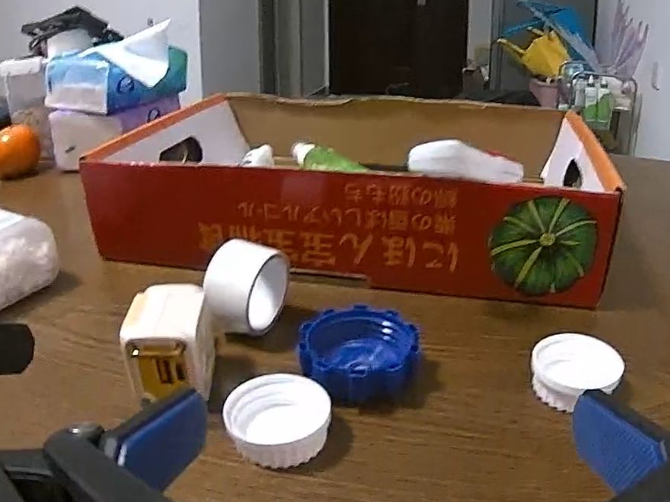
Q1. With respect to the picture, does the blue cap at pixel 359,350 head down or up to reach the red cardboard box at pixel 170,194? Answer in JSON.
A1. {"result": "up"}

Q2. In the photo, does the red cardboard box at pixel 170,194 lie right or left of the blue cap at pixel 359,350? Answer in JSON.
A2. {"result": "left"}

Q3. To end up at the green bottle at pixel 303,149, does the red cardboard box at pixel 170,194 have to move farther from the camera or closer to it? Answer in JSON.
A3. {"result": "farther"}

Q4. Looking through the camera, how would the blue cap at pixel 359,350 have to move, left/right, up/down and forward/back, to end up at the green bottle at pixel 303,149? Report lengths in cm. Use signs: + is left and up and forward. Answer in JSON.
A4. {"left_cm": 6.5, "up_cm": 14.1, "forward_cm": 24.3}

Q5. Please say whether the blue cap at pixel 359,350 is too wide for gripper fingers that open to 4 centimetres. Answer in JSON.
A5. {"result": true}

